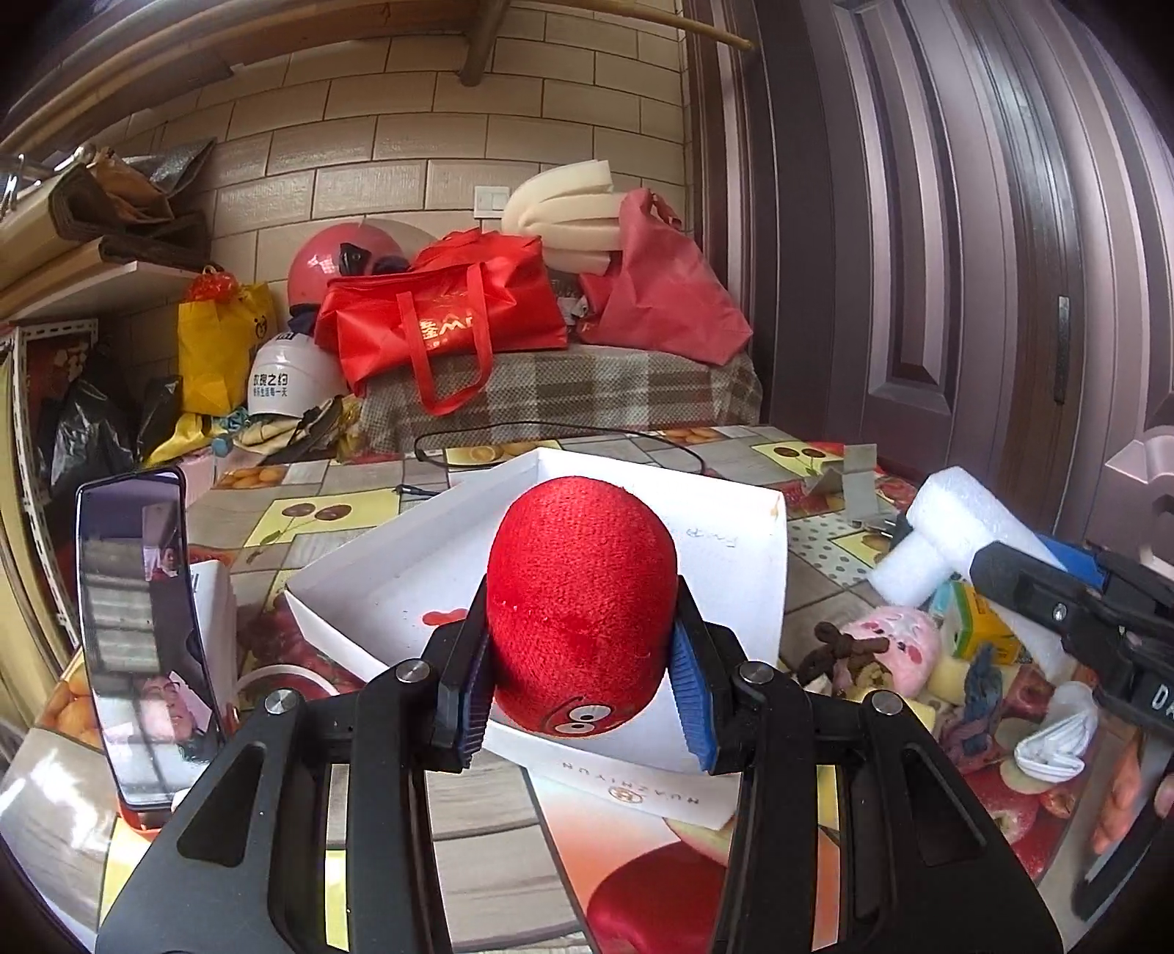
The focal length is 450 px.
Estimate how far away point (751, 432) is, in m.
0.695
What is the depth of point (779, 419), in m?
0.871
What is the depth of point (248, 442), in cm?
62.9
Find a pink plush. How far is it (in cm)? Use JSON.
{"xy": [915, 643], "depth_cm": 18.0}
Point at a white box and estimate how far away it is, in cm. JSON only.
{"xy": [360, 601], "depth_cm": 26.1}
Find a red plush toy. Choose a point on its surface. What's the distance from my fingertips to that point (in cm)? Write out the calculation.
Where the fingertips would meet: at (580, 598), depth ≈ 13.1 cm
Red plush toy: at (580, 581), depth ≈ 8.9 cm
Forward = object depth - fingertip depth = 8.9 - 13.1 = -4.2 cm
Right of the fingertips ≈ 0.0 cm
Down from the fingertips ≈ -1.5 cm
Total distance = √(forward² + right² + down²) = √((-4.2)² + 0.0² + (-1.5)²) = 4.5 cm
